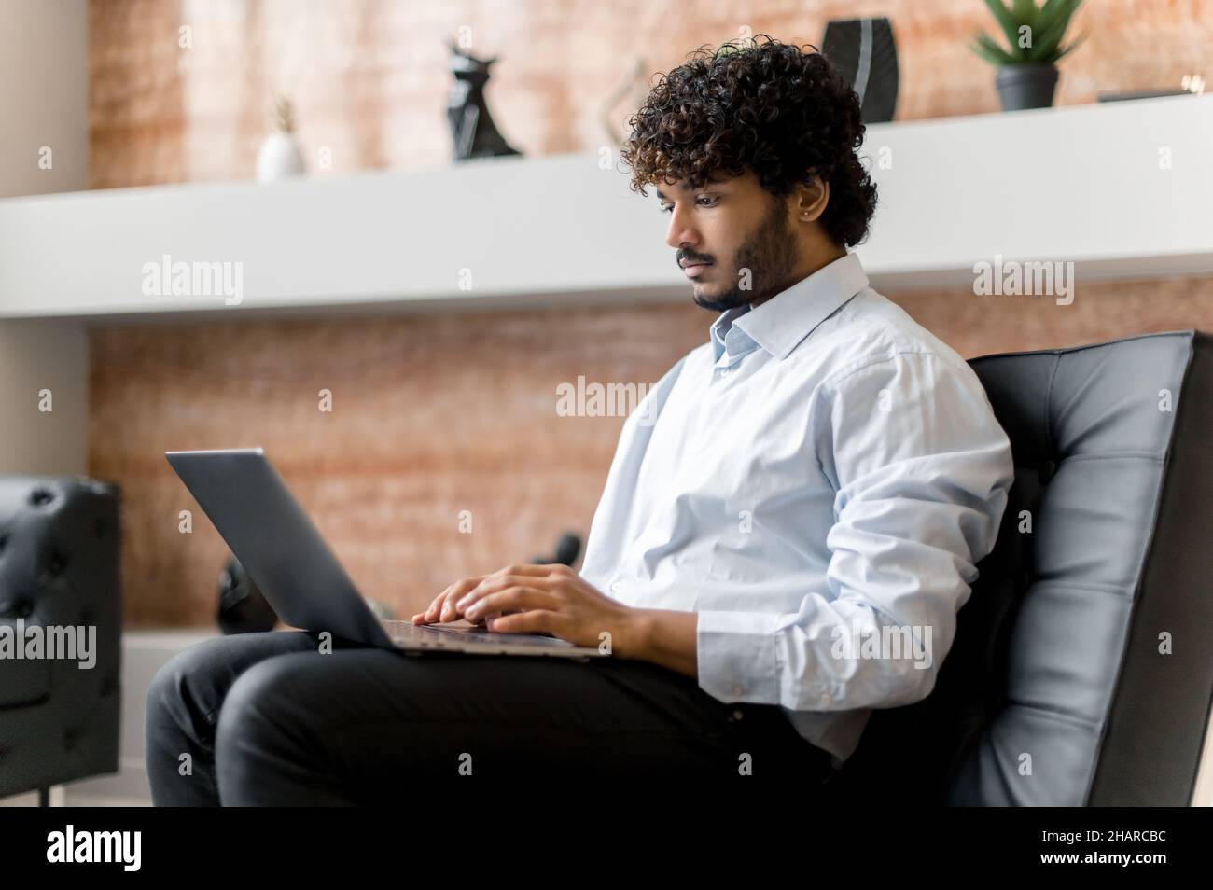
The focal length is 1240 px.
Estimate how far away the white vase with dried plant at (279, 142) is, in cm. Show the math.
Opposite edges: (279, 98), (295, 177)
Real span ≈ 19.4 cm
Apparent span = √((295 - 279)² + (177 - 98)²) = 81 px
Distance = focal length × real span / apparent span = 1240 × 19.4 / 81 = 297.0 cm
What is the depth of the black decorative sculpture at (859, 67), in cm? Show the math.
Opposite edges: (865, 18), (865, 123)
Real span ≈ 21.3 cm
Apparent span = 123 - 18 = 105 px
Distance = focal length × real span / apparent span = 1240 × 21.3 / 105 = 251.5 cm
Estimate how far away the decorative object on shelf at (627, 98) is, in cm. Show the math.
Opposite edges: (644, 59), (607, 140)
Real span ≈ 20.2 cm
Apparent span = √((644 - 607)² + (140 - 59)²) = 89 px
Distance = focal length × real span / apparent span = 1240 × 20.2 / 89 = 281.4 cm
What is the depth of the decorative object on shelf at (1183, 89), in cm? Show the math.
Opposite edges: (1099, 95), (1205, 84)
Real span ≈ 19.9 cm
Apparent span = √((1205 - 1099)² + (95 - 84)²) = 107 px
Distance = focal length × real span / apparent span = 1240 × 19.9 / 107 = 230.6 cm
